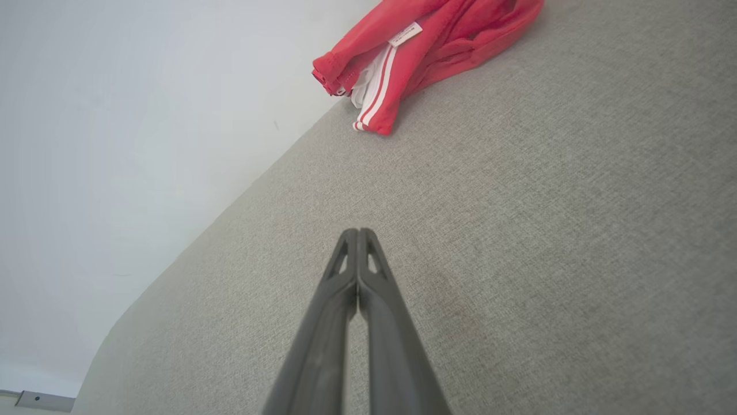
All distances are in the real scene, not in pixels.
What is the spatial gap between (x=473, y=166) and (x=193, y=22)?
488 millimetres

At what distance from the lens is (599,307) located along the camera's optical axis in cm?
10.7

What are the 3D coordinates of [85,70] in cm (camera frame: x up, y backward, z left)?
(21.5, -42.0, 44.2)

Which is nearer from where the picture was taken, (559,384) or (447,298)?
(559,384)

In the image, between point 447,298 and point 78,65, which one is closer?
point 447,298

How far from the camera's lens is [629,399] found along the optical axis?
0.295ft

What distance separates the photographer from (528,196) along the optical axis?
0.469 ft

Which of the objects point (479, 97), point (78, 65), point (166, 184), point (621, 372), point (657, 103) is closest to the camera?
point (621, 372)

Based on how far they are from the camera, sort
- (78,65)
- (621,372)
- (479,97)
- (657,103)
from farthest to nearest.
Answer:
(78,65), (479,97), (657,103), (621,372)

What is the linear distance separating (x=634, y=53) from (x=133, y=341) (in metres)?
0.494

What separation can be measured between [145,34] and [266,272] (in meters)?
0.445

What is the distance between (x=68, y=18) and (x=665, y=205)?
2.210ft

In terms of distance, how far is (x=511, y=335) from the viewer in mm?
118

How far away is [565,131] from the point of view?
0.149 meters

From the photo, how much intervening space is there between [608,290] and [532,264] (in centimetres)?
2.8

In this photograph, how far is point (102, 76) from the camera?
43.1 cm

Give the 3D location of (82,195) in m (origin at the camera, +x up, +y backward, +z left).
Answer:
(0.022, -0.534, 0.561)

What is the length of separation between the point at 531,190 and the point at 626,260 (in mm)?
50

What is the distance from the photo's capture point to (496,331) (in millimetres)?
122

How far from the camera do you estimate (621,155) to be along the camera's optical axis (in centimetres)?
12.7

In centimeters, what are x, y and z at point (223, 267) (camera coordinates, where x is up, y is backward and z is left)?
(-5.9, -27.3, 13.9)

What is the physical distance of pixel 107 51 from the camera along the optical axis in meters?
0.414

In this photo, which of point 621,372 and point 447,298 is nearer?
point 621,372
